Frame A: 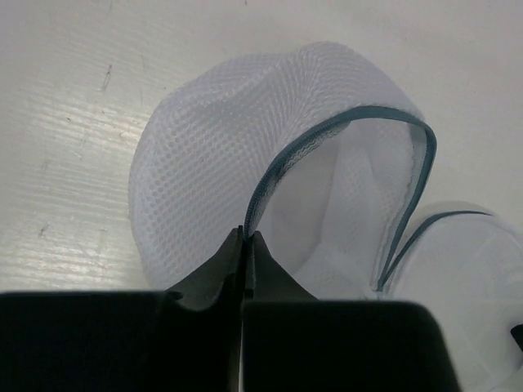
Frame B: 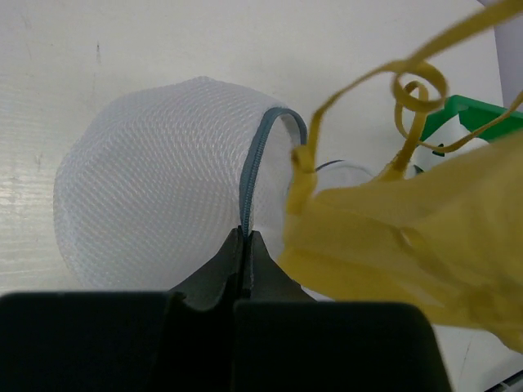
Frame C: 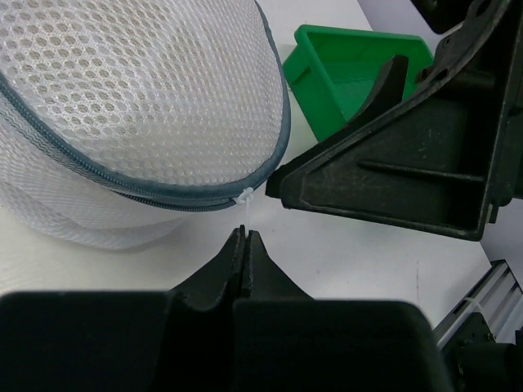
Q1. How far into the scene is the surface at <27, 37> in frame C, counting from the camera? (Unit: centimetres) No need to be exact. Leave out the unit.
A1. 10

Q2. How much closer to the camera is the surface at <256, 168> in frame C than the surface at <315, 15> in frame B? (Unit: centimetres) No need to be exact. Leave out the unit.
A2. 22

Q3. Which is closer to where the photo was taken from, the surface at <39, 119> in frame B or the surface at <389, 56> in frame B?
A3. surface at <39, 119> in frame B

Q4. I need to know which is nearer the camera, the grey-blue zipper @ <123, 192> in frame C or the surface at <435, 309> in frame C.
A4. grey-blue zipper @ <123, 192> in frame C

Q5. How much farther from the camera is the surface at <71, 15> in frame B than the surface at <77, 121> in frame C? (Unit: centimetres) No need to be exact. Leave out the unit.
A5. 13

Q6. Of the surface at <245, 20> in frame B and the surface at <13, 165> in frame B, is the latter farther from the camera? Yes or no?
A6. No

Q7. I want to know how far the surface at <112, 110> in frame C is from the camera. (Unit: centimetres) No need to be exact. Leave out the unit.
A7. 11

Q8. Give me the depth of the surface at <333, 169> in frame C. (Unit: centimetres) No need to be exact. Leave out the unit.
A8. 13

